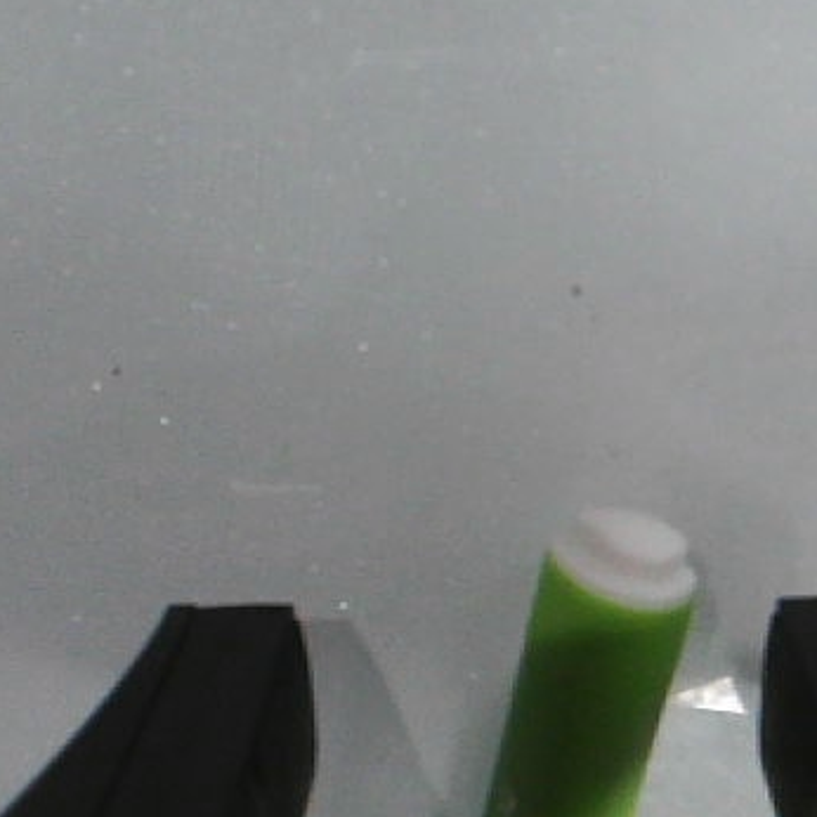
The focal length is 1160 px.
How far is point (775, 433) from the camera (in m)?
0.124
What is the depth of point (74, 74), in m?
0.116
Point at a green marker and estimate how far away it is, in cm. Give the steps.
Pixel: (579, 785)
Endpoints: (503, 732), (648, 766)
Span in the image = sqrt((648 - 503)^2 + (766 - 732)^2) = 149 px
True span ≈ 1.5 cm
Depth = focal length * true span / span in the image = 1160 * 1.5 / 149 = 11.7 cm
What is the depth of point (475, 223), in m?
0.119
